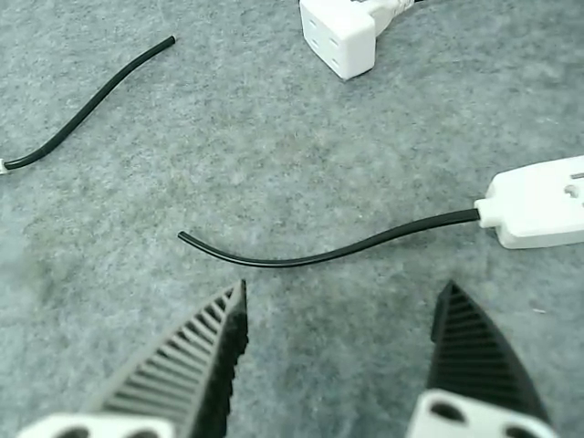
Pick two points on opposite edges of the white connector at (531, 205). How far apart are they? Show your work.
True size ~ 3.2 cm
Opposite edges: (526, 165), (537, 247)
Size in pixels = sqrt((537 - 526)**2 + (247 - 165)**2) = 83 px
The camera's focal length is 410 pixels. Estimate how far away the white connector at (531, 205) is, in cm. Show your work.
Distance = focal length * true size / size in pixels = 410 * 3.2 / 83 = 15.8 cm
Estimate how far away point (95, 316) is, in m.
0.184
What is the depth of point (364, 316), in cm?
16.3
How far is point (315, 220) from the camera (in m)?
0.186
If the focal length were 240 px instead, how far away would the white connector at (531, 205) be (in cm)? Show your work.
Distance = focal length * true size / size in pixels = 240 * 3.2 / 83 = 9.3 cm
